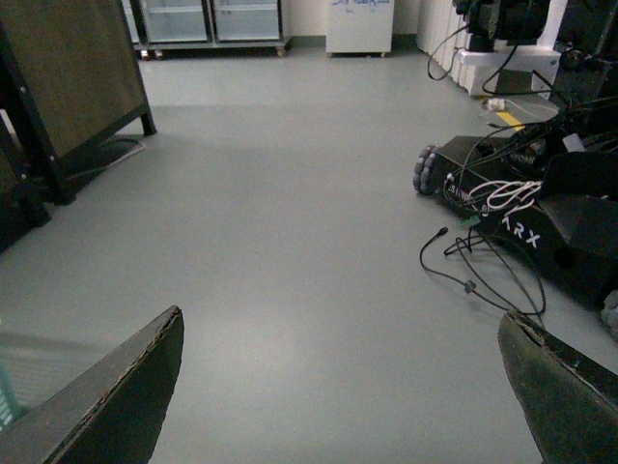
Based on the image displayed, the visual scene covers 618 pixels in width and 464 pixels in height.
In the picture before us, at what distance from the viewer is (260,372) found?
0.677m

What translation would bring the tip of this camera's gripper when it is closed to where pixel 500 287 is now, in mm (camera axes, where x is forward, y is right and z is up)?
(729, 407, -88)

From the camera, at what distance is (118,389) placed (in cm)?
7.1

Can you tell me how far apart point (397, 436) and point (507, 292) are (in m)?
0.419

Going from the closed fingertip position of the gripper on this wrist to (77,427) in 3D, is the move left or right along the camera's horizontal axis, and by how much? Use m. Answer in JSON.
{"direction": "left", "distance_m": 0.045}

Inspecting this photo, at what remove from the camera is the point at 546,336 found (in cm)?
8.8

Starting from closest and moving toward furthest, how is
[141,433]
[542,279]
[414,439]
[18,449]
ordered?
[18,449] → [141,433] → [414,439] → [542,279]

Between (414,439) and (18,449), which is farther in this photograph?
(414,439)

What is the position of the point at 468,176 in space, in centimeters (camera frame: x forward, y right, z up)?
(96.7, 40.3, 15.2)

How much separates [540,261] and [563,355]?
0.851 meters

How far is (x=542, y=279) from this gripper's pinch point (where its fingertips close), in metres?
0.864

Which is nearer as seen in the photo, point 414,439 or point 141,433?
point 141,433

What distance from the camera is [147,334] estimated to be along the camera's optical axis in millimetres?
85

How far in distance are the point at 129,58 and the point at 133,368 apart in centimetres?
183.6

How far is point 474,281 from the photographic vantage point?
33.38 inches

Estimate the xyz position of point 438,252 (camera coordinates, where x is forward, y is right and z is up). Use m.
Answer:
(0.950, 0.320, -0.040)

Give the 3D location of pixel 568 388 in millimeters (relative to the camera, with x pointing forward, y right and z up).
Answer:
(76, 52, -30)

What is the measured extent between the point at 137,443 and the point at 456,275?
0.878 meters

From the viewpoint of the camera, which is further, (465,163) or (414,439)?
(465,163)

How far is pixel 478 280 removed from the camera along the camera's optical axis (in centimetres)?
85.1

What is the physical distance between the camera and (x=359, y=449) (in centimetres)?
56.1

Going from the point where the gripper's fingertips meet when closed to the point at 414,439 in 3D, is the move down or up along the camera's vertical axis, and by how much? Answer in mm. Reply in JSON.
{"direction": "down", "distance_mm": 280}

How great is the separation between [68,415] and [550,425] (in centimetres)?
9.4

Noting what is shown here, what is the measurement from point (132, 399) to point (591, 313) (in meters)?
0.909

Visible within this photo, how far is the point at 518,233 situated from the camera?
0.845 m

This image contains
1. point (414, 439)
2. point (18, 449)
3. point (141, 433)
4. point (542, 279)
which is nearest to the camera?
point (18, 449)

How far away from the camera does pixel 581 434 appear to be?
0.243ft
